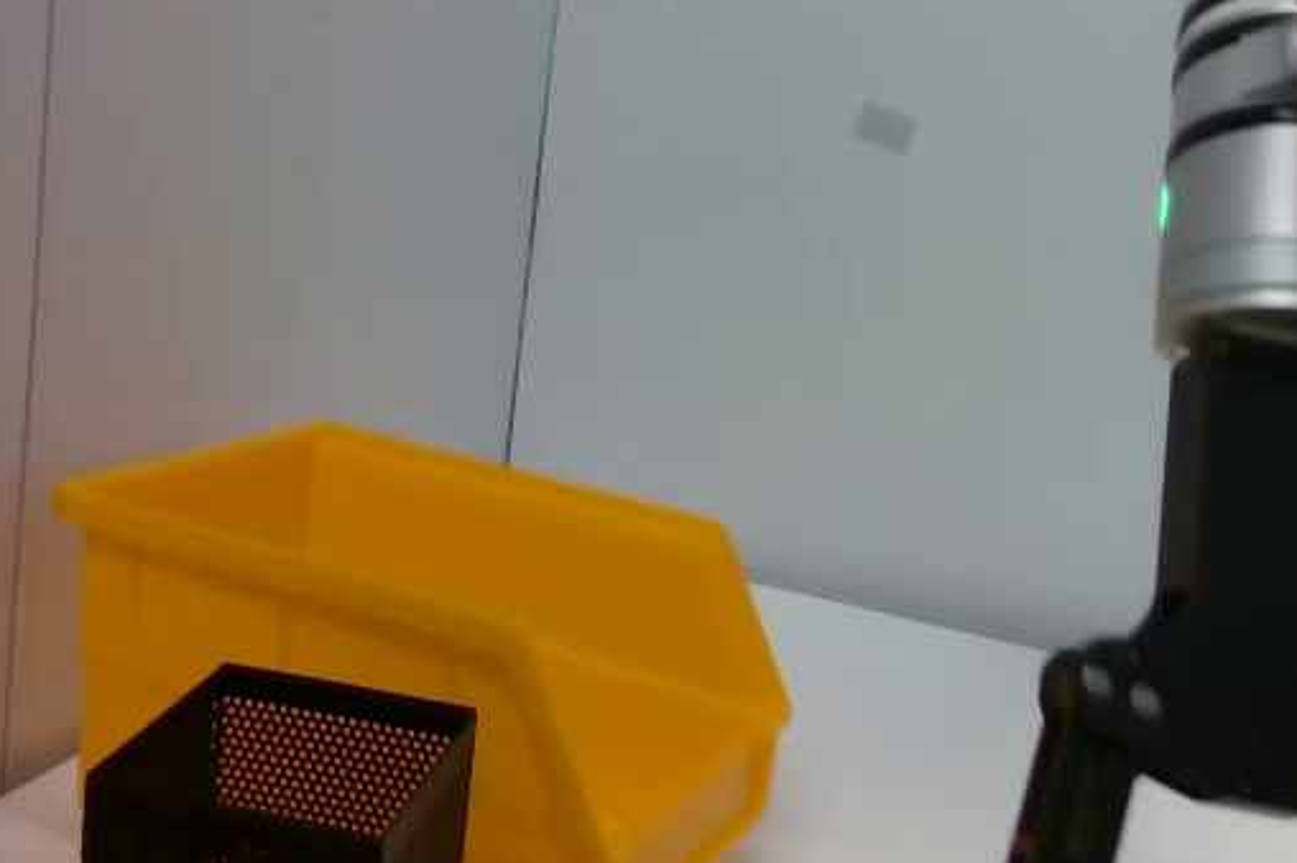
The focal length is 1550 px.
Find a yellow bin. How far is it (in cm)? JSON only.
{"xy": [205, 547], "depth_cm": 48.8}
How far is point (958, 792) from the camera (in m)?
0.641
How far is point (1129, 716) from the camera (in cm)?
27.6
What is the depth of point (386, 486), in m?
0.617
